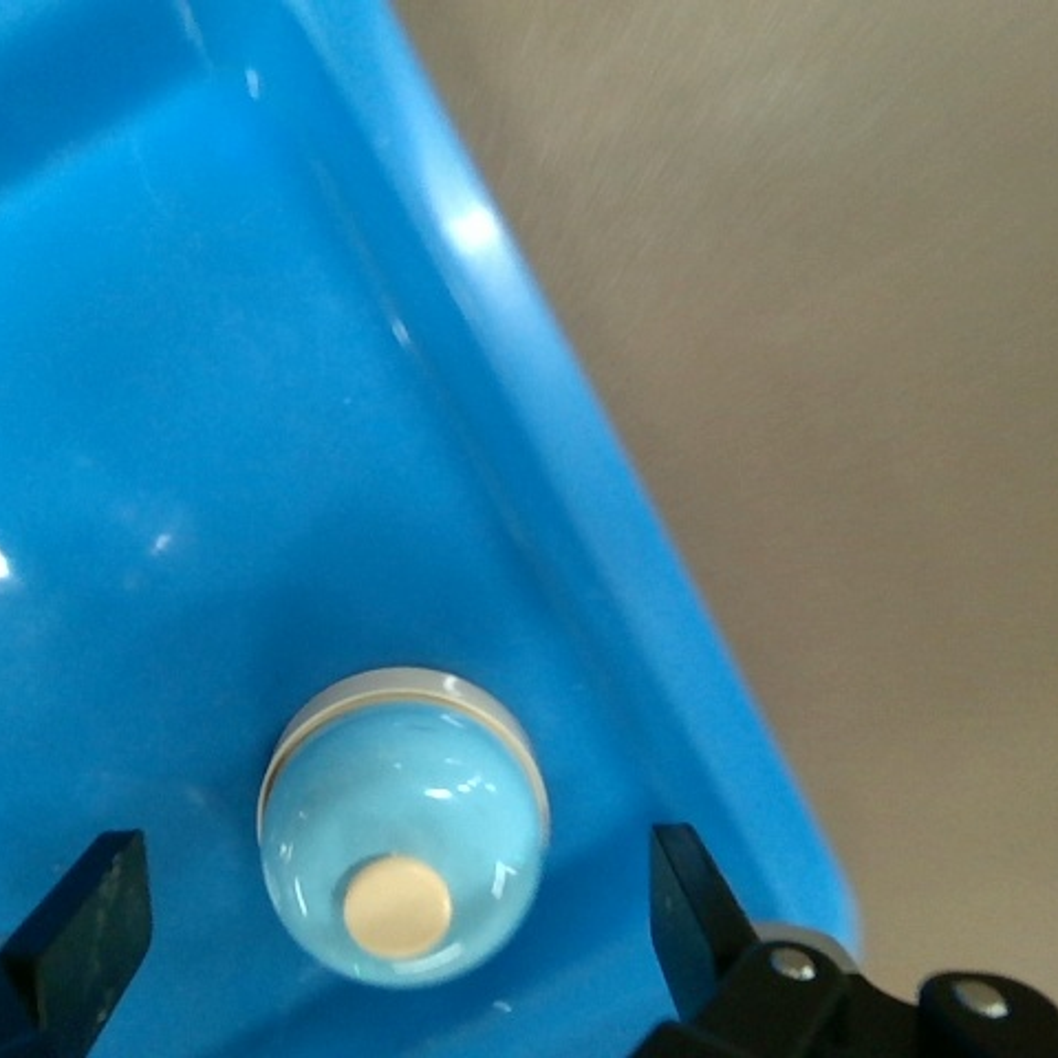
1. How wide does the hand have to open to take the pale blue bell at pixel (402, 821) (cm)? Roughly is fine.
6 cm.
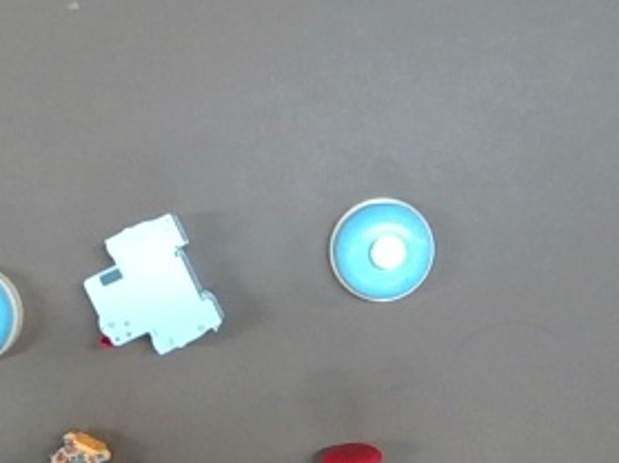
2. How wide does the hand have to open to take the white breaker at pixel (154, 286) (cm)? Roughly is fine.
6 cm.
